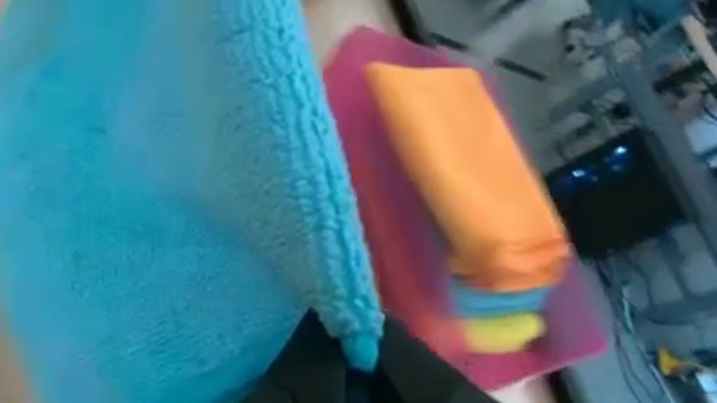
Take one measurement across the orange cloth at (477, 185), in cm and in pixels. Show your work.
Real size ~ 15.1 cm
Edge pixels: (423, 69), (526, 288)
Apparent size = sqrt((526 - 423)**2 + (288 - 69)**2) = 242 px
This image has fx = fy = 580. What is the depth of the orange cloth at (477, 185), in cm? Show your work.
Depth = focal length * real size / apparent size = 580 * 15.1 / 242 = 36.2 cm
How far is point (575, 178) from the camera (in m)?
2.924
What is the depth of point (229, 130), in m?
0.116
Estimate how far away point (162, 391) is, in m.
0.125
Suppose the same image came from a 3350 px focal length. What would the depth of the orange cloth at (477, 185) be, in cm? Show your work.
Depth = focal length * real size / apparent size = 3350 * 15.1 / 242 = 209.0 cm
